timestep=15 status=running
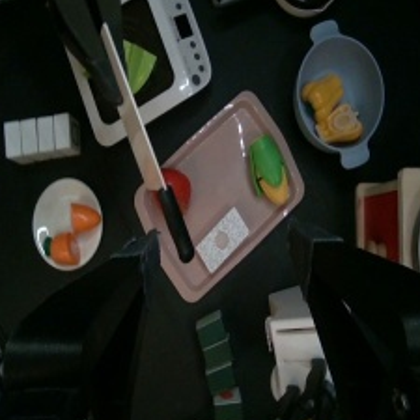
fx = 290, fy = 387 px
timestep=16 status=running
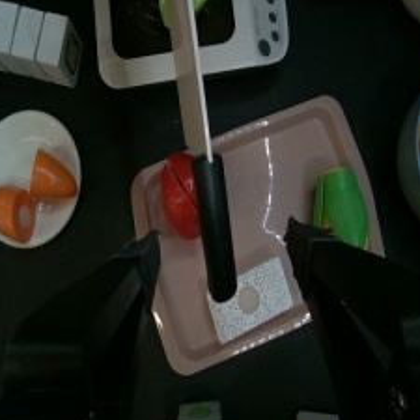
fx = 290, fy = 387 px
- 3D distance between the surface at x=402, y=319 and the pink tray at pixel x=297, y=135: 0.252 m
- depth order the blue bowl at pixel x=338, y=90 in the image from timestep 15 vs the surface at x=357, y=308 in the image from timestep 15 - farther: the blue bowl at pixel x=338, y=90 in the image from timestep 15
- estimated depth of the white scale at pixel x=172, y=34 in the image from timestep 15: 0.412 m
